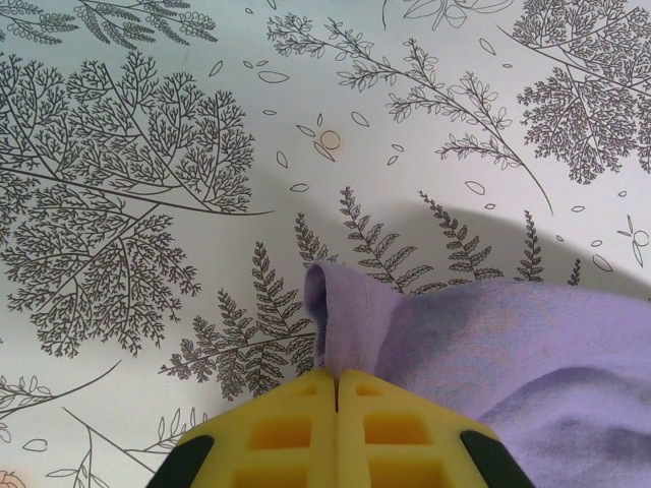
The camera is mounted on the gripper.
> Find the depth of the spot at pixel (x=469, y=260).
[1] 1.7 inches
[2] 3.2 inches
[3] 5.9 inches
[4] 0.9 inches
3
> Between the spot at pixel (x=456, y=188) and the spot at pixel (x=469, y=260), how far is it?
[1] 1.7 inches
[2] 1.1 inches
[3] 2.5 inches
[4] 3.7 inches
2
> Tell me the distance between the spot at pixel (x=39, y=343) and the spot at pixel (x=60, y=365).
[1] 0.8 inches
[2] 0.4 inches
2
